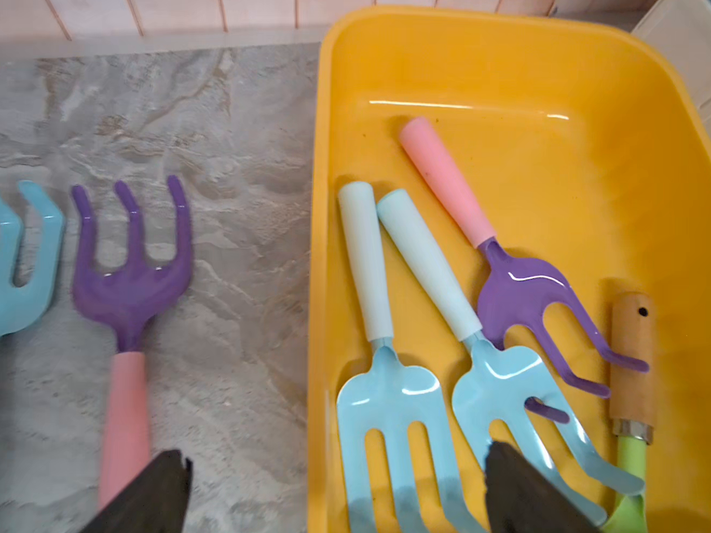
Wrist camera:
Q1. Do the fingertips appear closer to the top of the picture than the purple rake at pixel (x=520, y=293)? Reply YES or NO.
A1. NO.

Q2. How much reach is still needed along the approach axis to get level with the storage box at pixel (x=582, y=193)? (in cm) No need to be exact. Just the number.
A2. 20

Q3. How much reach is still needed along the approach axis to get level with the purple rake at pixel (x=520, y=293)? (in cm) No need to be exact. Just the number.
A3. 13

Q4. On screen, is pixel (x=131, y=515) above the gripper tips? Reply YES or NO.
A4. NO.

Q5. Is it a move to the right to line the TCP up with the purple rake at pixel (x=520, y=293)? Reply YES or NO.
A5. YES.

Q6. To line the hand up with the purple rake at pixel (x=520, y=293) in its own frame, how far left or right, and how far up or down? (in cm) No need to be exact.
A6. right 12, then down 4

